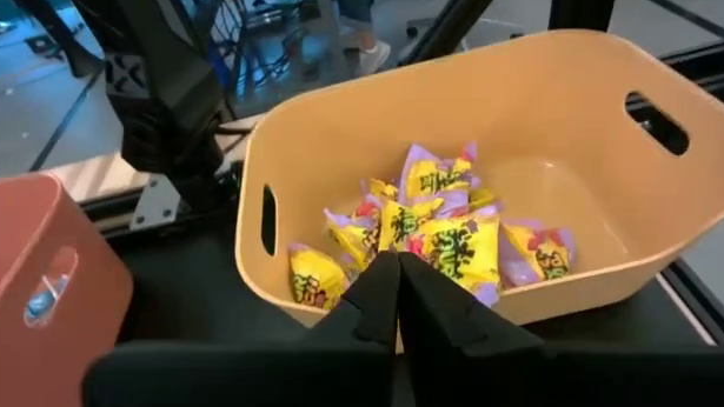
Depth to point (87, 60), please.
3048 mm

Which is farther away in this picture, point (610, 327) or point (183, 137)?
point (183, 137)

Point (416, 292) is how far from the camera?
80 mm

